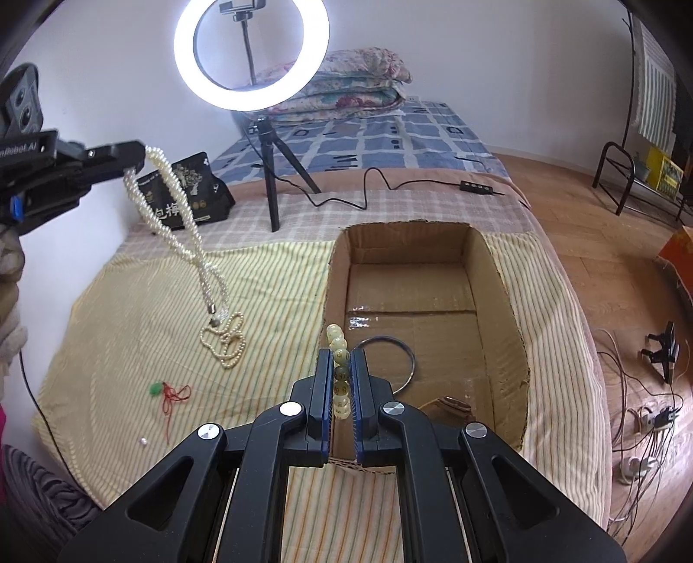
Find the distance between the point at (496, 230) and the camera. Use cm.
About 37.3 cm from the camera.
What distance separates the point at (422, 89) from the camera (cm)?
About 114.5 cm from the camera.
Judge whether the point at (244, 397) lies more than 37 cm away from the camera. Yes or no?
no
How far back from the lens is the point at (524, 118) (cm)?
The camera is 108.3 cm from the point at (524, 118).
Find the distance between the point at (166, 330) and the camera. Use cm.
Approximately 32.8 cm.
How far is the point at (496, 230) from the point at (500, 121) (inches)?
They're about 54.9 in apart.
